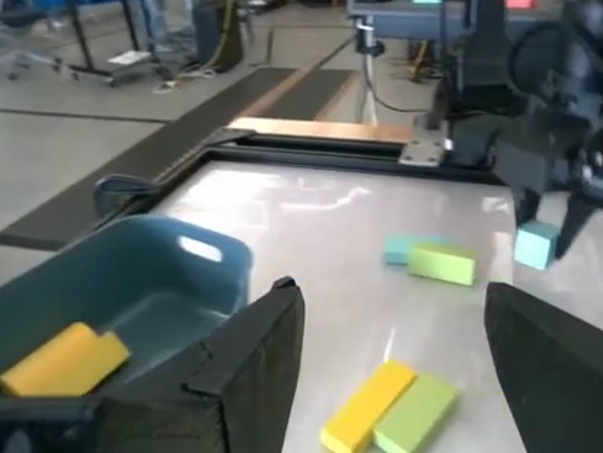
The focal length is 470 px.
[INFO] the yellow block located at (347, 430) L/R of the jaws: Left
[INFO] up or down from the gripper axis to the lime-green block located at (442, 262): Down
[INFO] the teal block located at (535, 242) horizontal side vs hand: Right
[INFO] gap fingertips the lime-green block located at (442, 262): 0.34 m
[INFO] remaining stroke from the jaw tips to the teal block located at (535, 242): 0.27 m
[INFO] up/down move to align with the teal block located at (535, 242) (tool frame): Down 0.10 m
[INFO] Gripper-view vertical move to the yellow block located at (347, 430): Down
